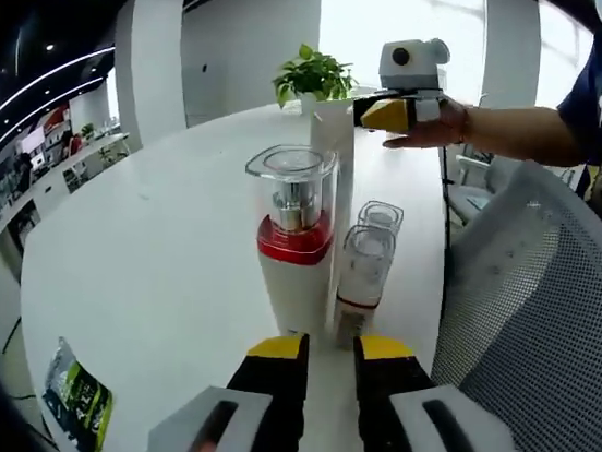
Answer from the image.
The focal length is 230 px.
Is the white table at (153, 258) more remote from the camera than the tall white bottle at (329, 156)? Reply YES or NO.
YES.
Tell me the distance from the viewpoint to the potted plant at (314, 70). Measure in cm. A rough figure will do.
Roughly 87 cm.
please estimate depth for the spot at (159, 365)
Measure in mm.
Roughly 166 mm.
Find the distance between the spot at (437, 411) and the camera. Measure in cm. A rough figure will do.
Roughly 4 cm.
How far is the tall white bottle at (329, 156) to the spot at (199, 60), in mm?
Roughly 3488 mm.
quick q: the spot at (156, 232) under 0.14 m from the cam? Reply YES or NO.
NO.
